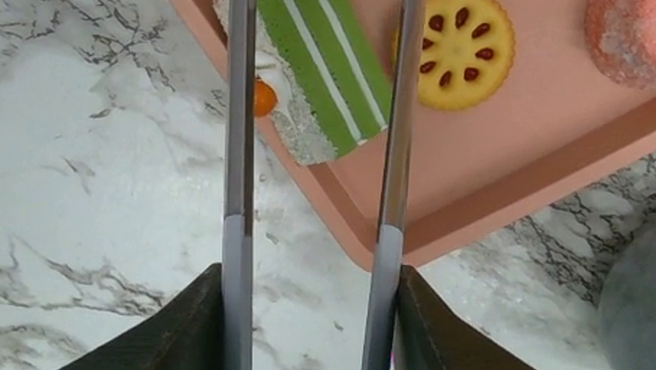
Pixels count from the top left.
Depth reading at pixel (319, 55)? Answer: 20.8 cm
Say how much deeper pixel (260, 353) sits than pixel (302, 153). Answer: 8.0 cm
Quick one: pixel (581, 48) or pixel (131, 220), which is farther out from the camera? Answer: pixel (131, 220)
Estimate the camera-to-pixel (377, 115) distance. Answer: 21.8 cm
